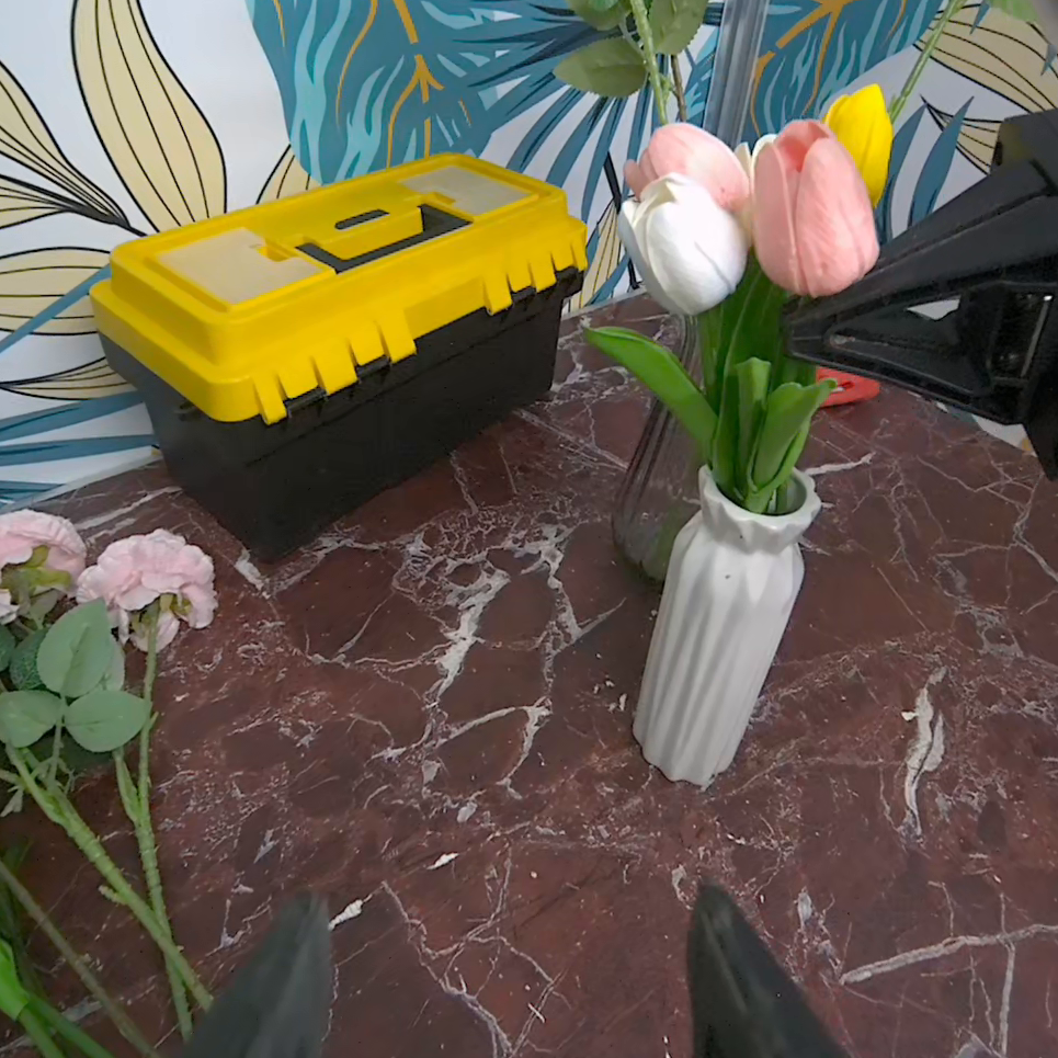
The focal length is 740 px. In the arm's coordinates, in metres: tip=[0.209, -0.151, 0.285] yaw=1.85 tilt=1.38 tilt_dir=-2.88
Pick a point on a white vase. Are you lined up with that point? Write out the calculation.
White vase: pixel (735, 576)
Where the gripper would land if lowered vertically: below the picture
Gap right in the picture ≈ 0.115 m
Gap up in the picture ≈ 0.197 m
Picture right, in the arm's axes = (cos(yaw), sin(yaw)) = (cos(1.85), sin(1.85)) = (-0.276, 0.961)
Picture up, in the arm's axes = (-sin(yaw), cos(yaw)) = (-0.961, -0.276)
Move = gap right × picture right + gap up × picture up = 0.115 × (-0.276, 0.961) + 0.197 × (-0.961, -0.276) = (-0.221, 0.056) m
New position = tip + move = (0.209, -0.151) + (-0.221, 0.056) = (-0.012, -0.095) m
Distance to move = √((-0.221)² + 0.056²) = 0.228 m
Lined up (within 0.02 m)? 0.228 ≥ 0.02, so no
